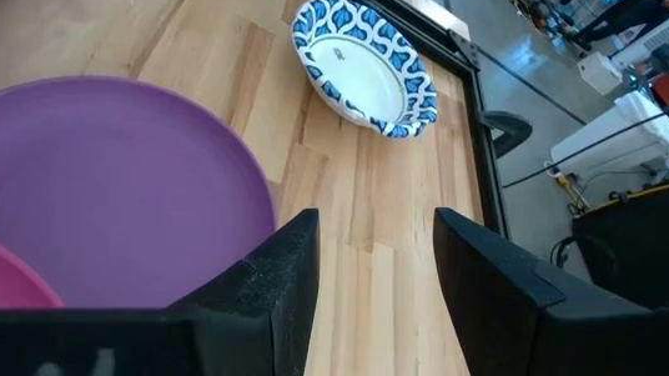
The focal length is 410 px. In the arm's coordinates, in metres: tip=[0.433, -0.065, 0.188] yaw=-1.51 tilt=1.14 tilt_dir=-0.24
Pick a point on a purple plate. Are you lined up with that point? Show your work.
Purple plate: at (102, 176)
Going straight down, the gripper lands at: (180, 359)
Gap right in the picture: about -0.075 m
Gap up in the picture: about 0.096 m
Picture right, in the arm's axes = (cos(yaw), sin(yaw)) = (cos(-1.51), sin(-1.51)) = (0.061, -0.998)
Picture up, in the arm's axes = (-sin(yaw), cos(yaw)) = (0.998, 0.061)
Move = gap right * picture right + gap up * picture up = -0.075 * (0.061, -0.998) + 0.096 * (0.998, 0.061) = (0.091, 0.081) m
New position = tip + move = (0.433, -0.065) + (0.091, 0.081) = (0.524, 0.016) m
Length of the move = sqrt(0.091^2 + 0.081^2) = 0.122 m
Lined up (within 0.02 m)? 0.122 >= 0.02, so no
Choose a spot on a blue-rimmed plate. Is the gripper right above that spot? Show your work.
Blue-rimmed plate: at (366, 70)
Going straight down, the gripper lands at: (180, 359)
Gap right in the picture: about 0.131 m
Gap up in the picture: about 0.329 m
Picture right, in the arm's axes = (cos(yaw), sin(yaw)) = (cos(-1.51), sin(-1.51)) = (0.061, -0.998)
Picture up, in the arm's axes = (-sin(yaw), cos(yaw)) = (0.998, 0.061)
Move = gap right * picture right + gap up * picture up = 0.131 * (0.061, -0.998) + 0.329 * (0.998, 0.061) = (0.336, -0.111) m
New position = tip + move = (0.433, -0.065) + (0.336, -0.111) = (0.769, -0.176) m
Length of the move = sqrt(0.336^2 + (-0.111)^2) = 0.354 m
Lined up (within 0.02 m)? 0.354 >= 0.02, so no
